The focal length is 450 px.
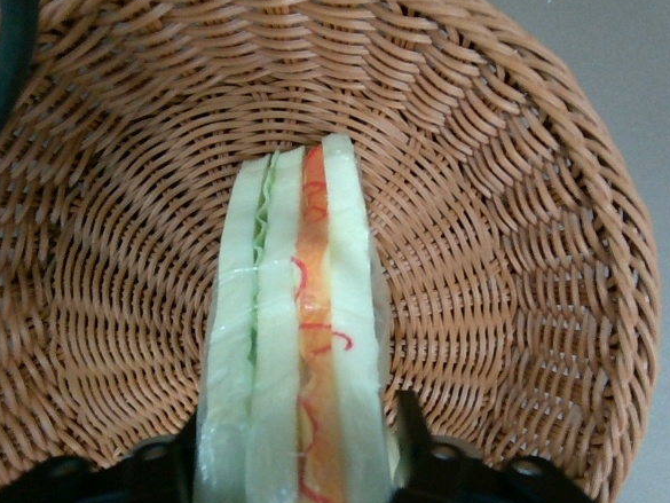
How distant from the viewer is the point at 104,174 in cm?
19.7

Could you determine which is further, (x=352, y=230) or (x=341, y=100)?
(x=341, y=100)

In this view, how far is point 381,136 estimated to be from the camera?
19.0 centimetres

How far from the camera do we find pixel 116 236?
199 millimetres

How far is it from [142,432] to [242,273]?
0.131 metres

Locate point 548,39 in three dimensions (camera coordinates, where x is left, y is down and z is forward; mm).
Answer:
(-95, -94, 197)

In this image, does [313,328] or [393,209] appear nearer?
[313,328]

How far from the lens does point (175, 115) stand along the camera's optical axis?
194 millimetres

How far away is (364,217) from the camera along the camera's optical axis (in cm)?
14.7

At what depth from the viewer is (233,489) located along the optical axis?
0.326 feet

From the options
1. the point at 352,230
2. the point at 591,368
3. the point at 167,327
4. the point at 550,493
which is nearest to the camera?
the point at 550,493

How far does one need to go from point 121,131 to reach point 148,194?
2.8cm

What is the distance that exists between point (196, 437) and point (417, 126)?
145 millimetres

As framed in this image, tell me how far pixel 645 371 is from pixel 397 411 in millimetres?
95

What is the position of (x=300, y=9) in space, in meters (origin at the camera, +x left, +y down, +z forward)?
(0.012, -0.085, 0.158)

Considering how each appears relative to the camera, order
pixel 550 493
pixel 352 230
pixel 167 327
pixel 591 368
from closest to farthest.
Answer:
pixel 550 493
pixel 352 230
pixel 591 368
pixel 167 327

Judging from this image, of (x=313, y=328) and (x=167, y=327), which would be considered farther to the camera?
(x=167, y=327)

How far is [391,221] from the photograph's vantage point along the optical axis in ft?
0.631

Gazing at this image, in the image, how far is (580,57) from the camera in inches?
7.78

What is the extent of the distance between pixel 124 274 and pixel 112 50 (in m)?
0.092

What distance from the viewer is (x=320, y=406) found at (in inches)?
4.26

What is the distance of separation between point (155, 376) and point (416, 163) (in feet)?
0.507

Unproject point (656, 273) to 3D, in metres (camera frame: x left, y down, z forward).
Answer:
(-0.115, 0.008, 0.154)
